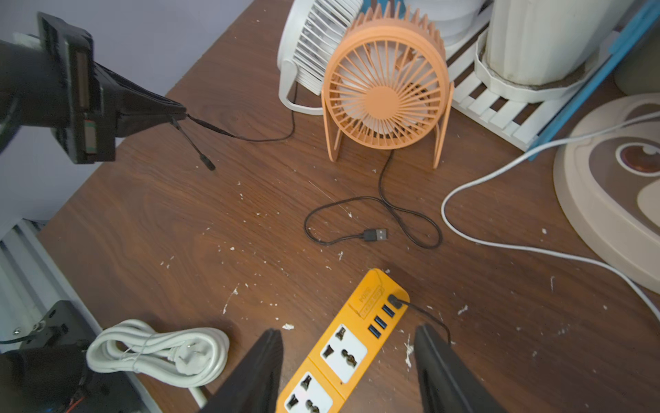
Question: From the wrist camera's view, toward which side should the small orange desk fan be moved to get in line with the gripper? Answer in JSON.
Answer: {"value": "left"}

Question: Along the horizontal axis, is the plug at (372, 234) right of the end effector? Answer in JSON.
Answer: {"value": true}

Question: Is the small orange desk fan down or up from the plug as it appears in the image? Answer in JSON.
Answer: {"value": "up"}

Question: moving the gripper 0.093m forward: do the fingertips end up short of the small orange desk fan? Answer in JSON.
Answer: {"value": true}

